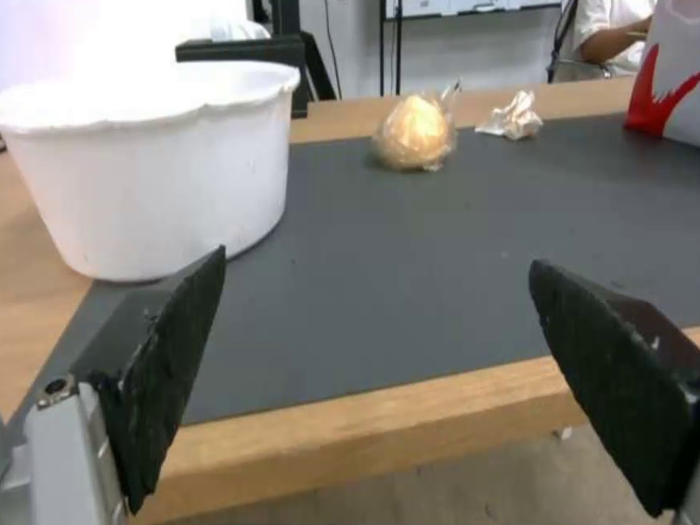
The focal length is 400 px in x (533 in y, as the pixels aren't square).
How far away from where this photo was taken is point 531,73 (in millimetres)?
3312

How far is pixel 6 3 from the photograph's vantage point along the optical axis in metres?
0.65

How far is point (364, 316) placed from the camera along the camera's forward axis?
0.25 meters

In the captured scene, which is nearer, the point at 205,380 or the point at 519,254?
the point at 205,380

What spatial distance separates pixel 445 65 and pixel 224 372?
3282 millimetres

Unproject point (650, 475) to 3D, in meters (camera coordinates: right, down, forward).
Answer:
(0.061, 0.032, 0.079)

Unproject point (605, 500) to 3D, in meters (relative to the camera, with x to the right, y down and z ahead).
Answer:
(0.666, 0.465, 1.016)

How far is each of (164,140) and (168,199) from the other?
3.1 centimetres

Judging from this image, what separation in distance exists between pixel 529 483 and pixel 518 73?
2905 millimetres

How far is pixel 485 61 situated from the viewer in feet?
10.53

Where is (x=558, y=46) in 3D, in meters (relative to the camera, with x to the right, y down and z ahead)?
(1.153, -0.895, 2.197)

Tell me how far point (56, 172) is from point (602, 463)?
1.31 m

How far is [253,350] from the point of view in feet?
0.74

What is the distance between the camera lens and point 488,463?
110.4 centimetres

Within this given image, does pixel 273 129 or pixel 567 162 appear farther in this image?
pixel 567 162

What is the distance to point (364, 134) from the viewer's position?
567 millimetres

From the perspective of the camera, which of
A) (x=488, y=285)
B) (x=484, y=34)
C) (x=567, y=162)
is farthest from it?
(x=484, y=34)

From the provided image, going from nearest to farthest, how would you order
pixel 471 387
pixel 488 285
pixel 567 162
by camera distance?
pixel 471 387 → pixel 488 285 → pixel 567 162

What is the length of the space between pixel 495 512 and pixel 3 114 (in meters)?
1.11

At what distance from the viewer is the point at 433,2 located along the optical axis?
9.330ft

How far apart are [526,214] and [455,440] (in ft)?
0.69

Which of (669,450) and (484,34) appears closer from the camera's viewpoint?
(669,450)

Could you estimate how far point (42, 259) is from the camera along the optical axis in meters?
0.31
